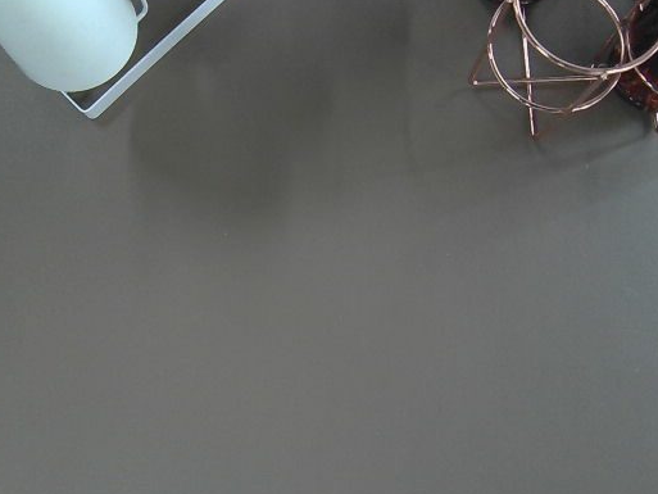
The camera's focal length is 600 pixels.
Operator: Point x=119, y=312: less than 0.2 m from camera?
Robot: No.
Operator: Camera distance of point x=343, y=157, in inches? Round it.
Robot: ~17 in.
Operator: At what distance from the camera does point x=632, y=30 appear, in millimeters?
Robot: ~376 mm.
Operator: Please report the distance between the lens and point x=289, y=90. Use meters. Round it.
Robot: ~0.44 m.
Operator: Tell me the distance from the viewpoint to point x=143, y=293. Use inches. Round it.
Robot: ~16 in.
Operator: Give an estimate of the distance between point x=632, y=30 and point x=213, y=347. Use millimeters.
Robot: ~343 mm.
